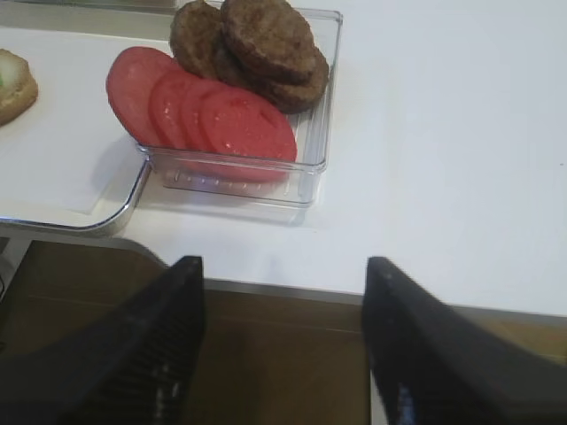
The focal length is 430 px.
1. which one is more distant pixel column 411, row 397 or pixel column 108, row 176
pixel column 108, row 176
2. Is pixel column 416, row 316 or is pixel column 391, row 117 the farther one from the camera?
pixel column 391, row 117
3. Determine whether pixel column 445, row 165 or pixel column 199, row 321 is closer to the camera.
pixel column 199, row 321
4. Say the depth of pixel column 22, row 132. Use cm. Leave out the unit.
36.9
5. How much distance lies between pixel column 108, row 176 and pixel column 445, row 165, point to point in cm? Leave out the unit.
27.2
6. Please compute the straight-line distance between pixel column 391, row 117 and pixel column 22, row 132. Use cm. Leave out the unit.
31.9
